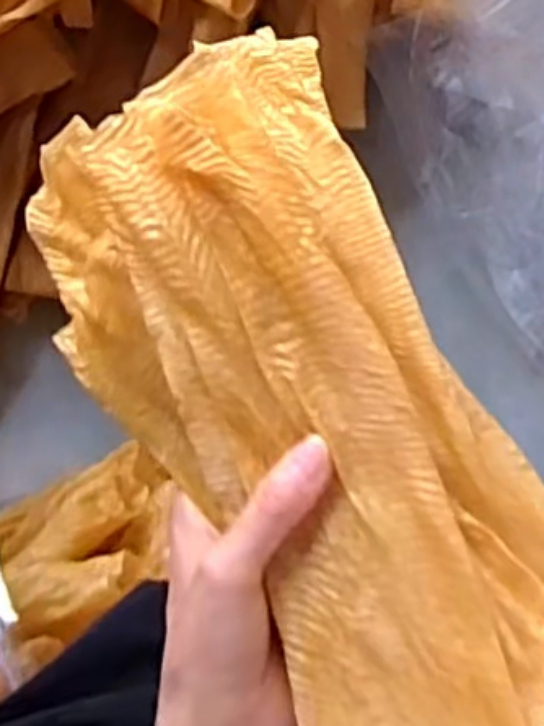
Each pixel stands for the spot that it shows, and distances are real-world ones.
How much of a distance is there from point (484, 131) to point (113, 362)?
0.391 m

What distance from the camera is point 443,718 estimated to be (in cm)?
36.0

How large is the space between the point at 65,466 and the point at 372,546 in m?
0.534

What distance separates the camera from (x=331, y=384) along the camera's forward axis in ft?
1.185

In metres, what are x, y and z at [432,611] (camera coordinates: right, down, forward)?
(0.061, 0.089, 0.363)

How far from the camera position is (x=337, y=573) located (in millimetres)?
369

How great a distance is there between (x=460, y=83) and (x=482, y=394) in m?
0.268

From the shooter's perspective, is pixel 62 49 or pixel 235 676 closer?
pixel 235 676

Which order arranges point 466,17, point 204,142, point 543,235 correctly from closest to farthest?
point 204,142 < point 466,17 < point 543,235

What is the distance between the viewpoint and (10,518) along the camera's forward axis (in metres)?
0.819

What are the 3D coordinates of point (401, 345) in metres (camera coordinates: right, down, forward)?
(0.052, -0.007, 0.370)

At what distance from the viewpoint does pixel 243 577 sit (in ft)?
1.174

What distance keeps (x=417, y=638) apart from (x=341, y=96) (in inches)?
17.05

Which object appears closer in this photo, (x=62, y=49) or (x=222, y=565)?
(x=222, y=565)

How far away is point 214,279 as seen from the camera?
360mm

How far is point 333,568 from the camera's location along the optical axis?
1.214 ft

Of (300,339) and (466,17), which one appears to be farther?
(466,17)

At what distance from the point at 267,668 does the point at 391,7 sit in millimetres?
465

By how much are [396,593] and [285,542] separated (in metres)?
0.045

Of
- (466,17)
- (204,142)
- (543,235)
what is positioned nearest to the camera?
(204,142)

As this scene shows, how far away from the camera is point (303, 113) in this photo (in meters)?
0.373

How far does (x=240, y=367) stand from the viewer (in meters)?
0.363

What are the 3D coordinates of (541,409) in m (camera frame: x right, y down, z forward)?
(0.225, 0.038, 0.772)
